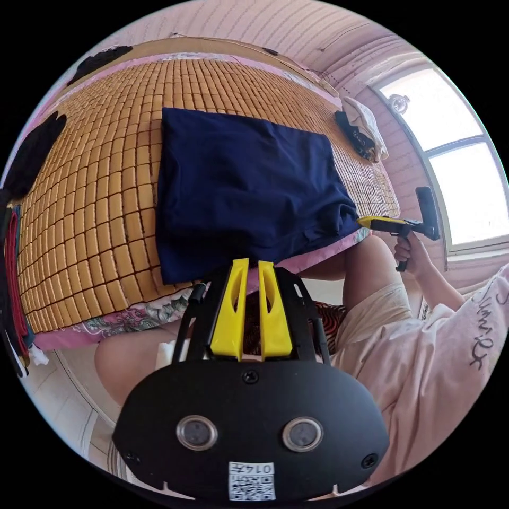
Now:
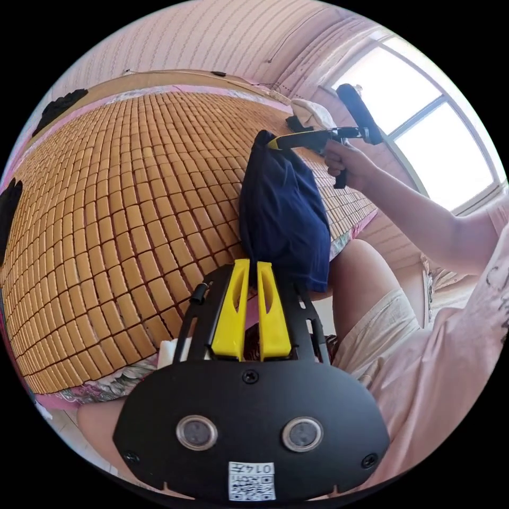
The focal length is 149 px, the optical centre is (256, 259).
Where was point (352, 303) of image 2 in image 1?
[362, 283]
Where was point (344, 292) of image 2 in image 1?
[356, 274]
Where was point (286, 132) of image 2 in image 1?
[333, 125]
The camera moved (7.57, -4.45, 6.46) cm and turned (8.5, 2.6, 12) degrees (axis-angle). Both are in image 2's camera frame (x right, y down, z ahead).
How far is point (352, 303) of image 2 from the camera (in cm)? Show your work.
Same point in image 1: (362, 283)
Lens distortion: too large to triangulate
Estimated depth ~ 30.9 cm
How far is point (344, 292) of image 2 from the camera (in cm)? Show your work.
Same point in image 1: (356, 274)
Lens distortion: too large to triangulate
Estimated depth ~ 34.6 cm
